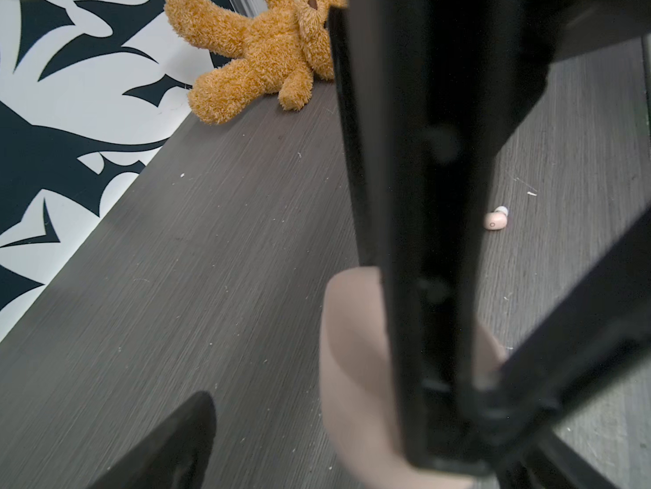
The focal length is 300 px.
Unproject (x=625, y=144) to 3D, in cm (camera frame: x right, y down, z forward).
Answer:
(30.6, -9.5, 27.8)

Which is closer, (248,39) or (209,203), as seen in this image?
(209,203)

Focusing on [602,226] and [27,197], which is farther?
[27,197]

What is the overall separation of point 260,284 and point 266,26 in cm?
39.8

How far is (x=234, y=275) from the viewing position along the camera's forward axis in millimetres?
363

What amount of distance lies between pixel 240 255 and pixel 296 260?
3.13 inches

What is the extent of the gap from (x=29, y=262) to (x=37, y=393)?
0.215 metres

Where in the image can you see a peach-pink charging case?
(353, 377)

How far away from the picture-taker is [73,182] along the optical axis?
522 mm

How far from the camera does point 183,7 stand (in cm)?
47.8

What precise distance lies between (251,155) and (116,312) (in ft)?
0.896

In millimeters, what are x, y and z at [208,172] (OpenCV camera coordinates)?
(-187, -109, 494)

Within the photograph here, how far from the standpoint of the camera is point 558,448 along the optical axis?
0.213 ft

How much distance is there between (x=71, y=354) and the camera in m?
0.391

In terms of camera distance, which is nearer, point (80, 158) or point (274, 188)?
point (274, 188)

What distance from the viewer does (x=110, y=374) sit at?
35.4cm

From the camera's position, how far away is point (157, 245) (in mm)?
443

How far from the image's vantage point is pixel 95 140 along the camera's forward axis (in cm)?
53.8
